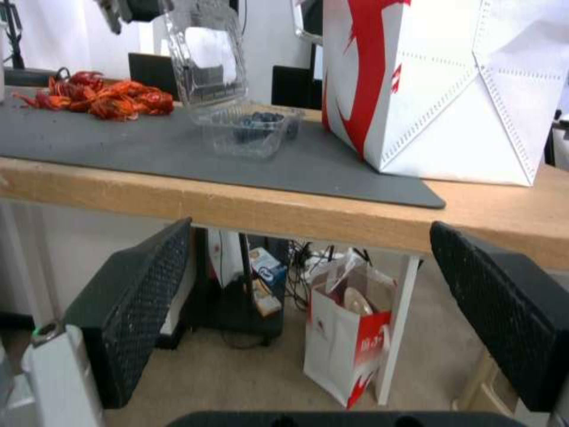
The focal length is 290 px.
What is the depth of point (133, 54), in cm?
69.0
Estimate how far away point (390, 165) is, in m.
0.322
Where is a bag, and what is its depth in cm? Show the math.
Pixel: (347, 341)
Edges: (306, 325), (388, 332)
Size in pixels = √((388 - 306)² + (332 - 325)²) = 82 px
Actual size ≈ 28.8 cm
Depth = focal length · actual size / size in pixels = 290 · 28.8 / 82 = 101.9 cm
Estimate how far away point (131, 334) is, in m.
0.074
